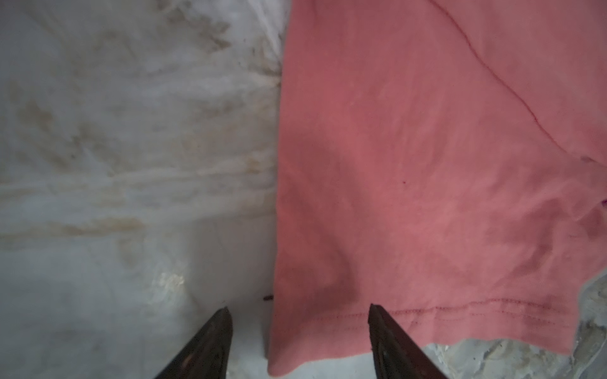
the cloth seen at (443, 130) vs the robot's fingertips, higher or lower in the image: higher
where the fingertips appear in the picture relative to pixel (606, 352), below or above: above
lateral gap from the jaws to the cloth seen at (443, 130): 7.6 centimeters right
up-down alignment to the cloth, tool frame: 6.8 centimeters up
